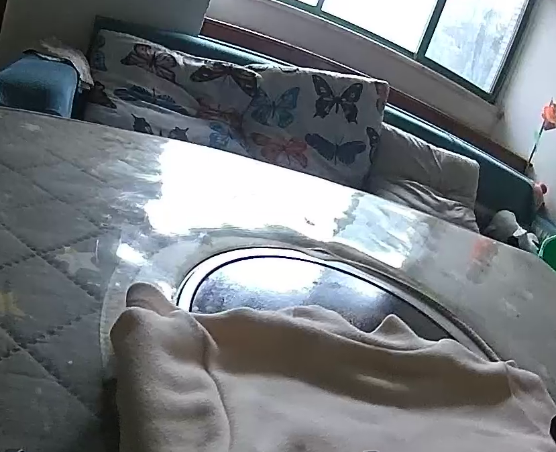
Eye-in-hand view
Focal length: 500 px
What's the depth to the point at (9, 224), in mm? Its depth is about 277 mm.
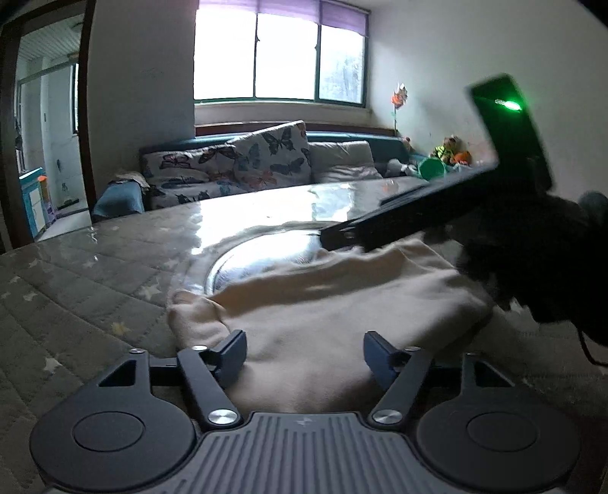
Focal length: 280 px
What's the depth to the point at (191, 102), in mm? Its depth is about 1616 mm.
